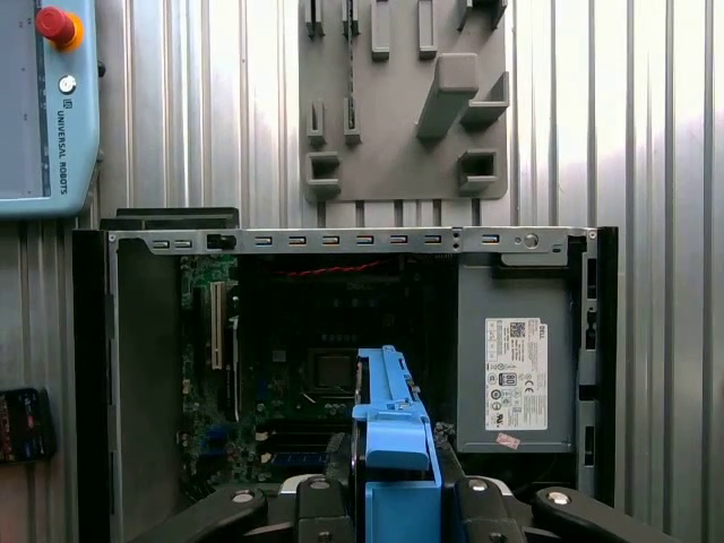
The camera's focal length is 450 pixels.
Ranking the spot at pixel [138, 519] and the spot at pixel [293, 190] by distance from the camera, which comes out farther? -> The spot at pixel [293, 190].
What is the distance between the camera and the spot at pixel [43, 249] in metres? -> 0.468 m.
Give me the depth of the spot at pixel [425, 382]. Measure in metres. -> 0.449 m.
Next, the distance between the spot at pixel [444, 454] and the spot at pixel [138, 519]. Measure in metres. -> 0.312 m.
